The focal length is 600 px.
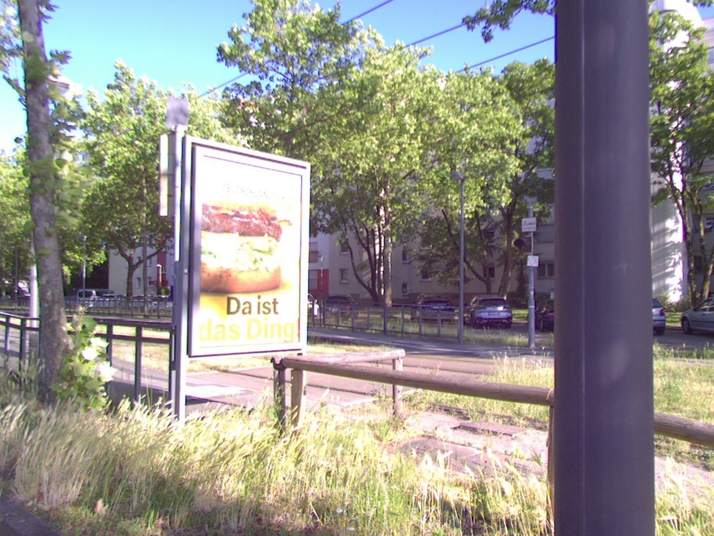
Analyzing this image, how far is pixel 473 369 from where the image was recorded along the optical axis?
36.2 ft

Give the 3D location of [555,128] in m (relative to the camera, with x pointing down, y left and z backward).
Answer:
(-0.47, -0.69, -2.03)

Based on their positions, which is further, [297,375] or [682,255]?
[682,255]

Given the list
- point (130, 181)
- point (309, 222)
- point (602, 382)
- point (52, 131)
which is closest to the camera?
point (52, 131)

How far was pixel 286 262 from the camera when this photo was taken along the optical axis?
6.15m

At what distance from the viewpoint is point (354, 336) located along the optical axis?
1813cm

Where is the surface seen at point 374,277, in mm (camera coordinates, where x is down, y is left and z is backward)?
(739, -1335, -44881)

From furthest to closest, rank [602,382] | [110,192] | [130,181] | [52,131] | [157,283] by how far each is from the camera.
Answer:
1. [157,283]
2. [130,181]
3. [110,192]
4. [602,382]
5. [52,131]

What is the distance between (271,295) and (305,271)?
0.46 metres

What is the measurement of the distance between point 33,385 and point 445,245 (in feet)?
115

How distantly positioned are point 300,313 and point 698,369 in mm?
7704

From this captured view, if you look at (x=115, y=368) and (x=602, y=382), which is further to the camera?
(x=602, y=382)

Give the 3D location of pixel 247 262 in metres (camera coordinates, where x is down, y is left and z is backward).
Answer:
(-0.05, 1.05, -5.81)

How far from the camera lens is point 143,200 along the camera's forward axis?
123 ft

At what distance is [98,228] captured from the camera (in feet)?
178

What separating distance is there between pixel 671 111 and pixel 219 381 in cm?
850

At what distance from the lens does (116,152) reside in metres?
33.7

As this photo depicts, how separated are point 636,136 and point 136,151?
3115 cm

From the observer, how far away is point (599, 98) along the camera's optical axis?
193 centimetres

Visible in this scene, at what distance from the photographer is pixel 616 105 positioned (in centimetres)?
189

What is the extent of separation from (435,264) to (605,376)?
3685 cm

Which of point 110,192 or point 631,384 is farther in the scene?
point 110,192

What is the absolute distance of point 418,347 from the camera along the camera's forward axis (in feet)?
51.2
